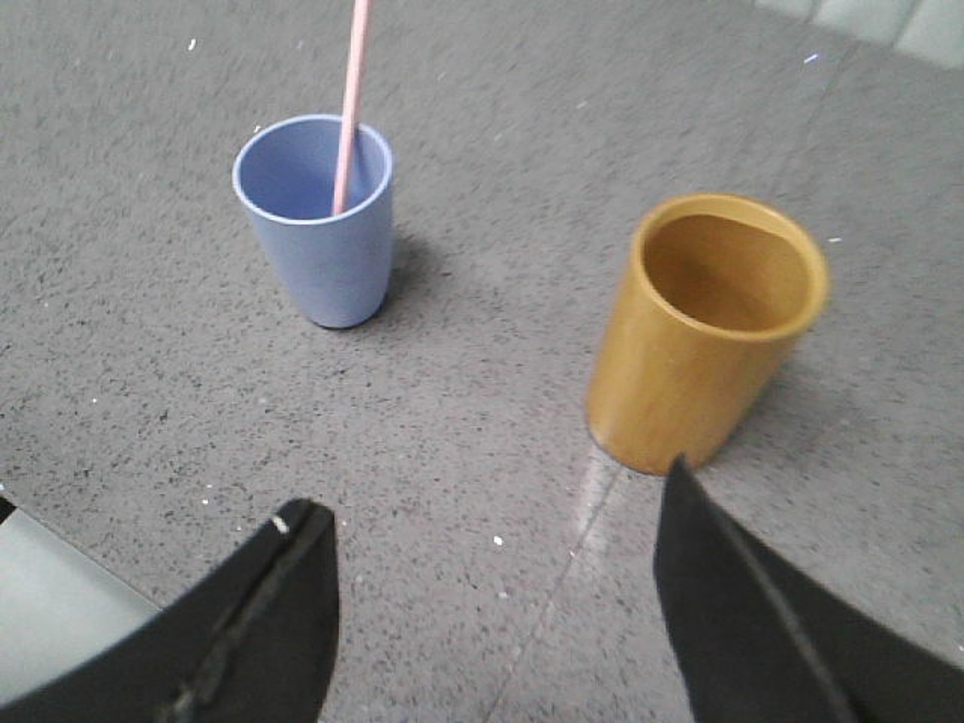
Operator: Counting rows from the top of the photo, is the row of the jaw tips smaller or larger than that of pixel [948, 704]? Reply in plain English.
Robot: The row number is smaller for the jaw tips.
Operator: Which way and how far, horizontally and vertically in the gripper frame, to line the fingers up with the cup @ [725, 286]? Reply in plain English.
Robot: Aligning the claw with the cup @ [725, 286] in the gripper's own frame takes 11.6 centimetres right and 3.1 centimetres down.
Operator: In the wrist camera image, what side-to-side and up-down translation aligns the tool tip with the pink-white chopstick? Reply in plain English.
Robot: To line the gripper up with the pink-white chopstick, it should move 6.7 centimetres left and 6.4 centimetres up.
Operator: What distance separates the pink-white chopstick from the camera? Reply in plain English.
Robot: Looking through the camera, the pink-white chopstick is about 37.4 centimetres away.
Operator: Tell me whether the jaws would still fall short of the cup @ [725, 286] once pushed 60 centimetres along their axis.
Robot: No.
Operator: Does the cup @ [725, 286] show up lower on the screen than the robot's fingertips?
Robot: No.
